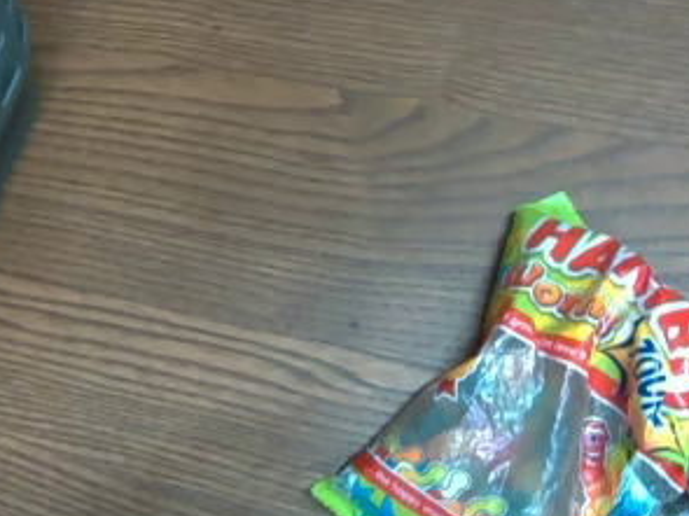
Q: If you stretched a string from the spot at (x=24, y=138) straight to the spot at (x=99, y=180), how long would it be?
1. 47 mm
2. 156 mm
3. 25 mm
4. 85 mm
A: 1
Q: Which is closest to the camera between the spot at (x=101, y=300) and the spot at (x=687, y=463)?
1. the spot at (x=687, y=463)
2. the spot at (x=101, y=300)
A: 1
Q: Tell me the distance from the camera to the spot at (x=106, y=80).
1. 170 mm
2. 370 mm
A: 2
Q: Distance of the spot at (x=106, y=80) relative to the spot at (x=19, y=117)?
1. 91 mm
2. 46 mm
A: 2
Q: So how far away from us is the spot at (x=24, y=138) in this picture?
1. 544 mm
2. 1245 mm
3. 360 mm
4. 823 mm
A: 3
